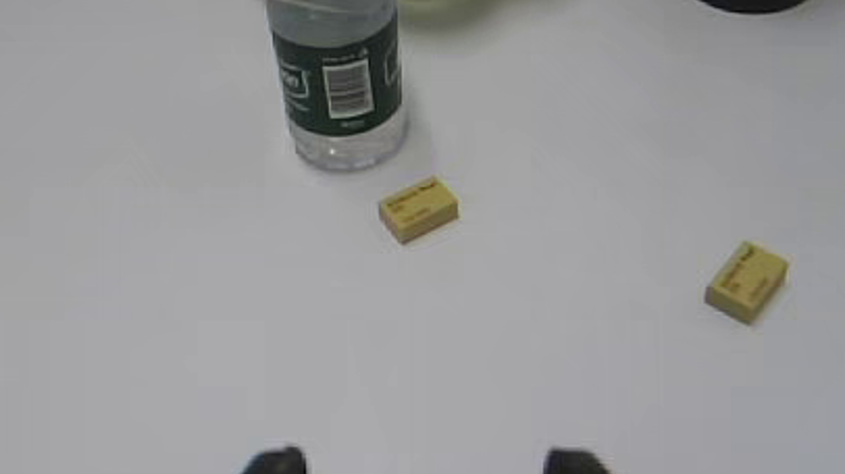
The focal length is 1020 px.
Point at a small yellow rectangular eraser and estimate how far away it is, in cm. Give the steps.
Pixel: (419, 208)
Edge pixels: (387, 224), (451, 194)
Size in the image = sqrt((451 - 387)**2 + (224 - 194)**2) = 71 px
Physical size ~ 3.3 cm
Depth = focal length * physical size / size in the image = 1020 * 3.3 / 71 = 47.4 cm
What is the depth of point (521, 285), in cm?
44.8
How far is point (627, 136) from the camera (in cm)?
51.0
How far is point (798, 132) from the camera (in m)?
0.505
